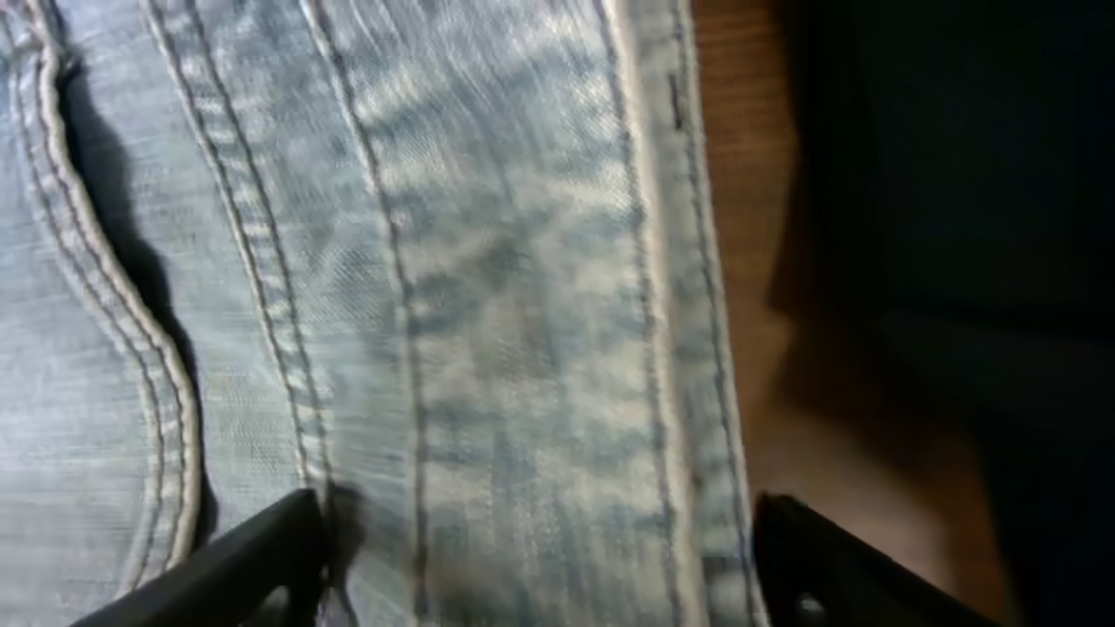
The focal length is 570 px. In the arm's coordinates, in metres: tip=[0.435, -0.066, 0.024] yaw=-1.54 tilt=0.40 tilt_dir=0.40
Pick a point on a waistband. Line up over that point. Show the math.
Waistband: pixel (525, 296)
Going straight down, the gripper lands at: (550, 519)
Error right in the picture ≈ -0.004 m
Error up in the picture ≈ 0.037 m
Picture right, in the arm's axes = (cos(yaw), sin(yaw)) = (cos(-1.54), sin(-1.54)) = (0.031, -1.000)
Picture up, in the arm's axes = (-sin(yaw), cos(yaw)) = (1.000, 0.031)
Move = error right × picture right + error up × picture up = -0.004 × (0.031, -1.000) + 0.037 × (1.000, 0.031) = (0.037, 0.005) m
Target = tip + move = (0.435, -0.066) + (0.037, 0.005) = (0.472, -0.061) m
Length of the move = √(0.037² + 0.005²) = 0.037 m
Lined up before moving (within 0.02 m)? 0.037 ≥ 0.02, so no
